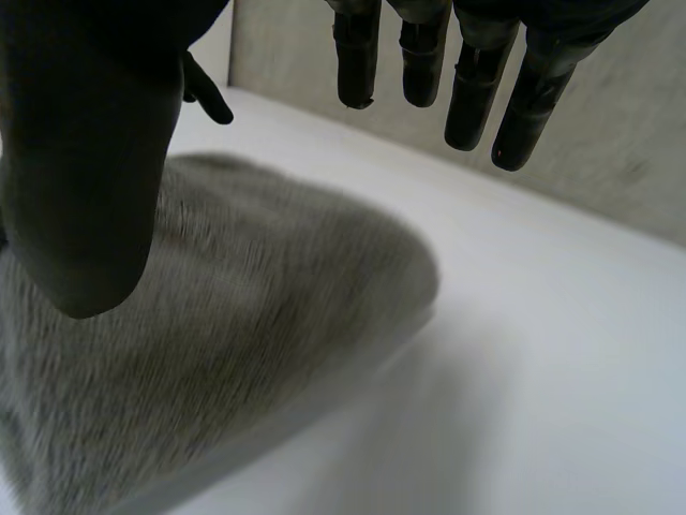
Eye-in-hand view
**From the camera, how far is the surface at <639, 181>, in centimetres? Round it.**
The camera is 55 centimetres from the surface at <639, 181>.

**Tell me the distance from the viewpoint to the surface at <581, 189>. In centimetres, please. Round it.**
Close to 59 centimetres.

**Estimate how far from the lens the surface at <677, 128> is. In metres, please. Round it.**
Maybe 0.52 metres.

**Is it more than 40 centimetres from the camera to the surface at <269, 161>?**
yes

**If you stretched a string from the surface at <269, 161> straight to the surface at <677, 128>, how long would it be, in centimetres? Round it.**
52 centimetres or so.

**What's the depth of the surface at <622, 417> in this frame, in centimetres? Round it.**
Roughly 31 centimetres from the viewpoint.

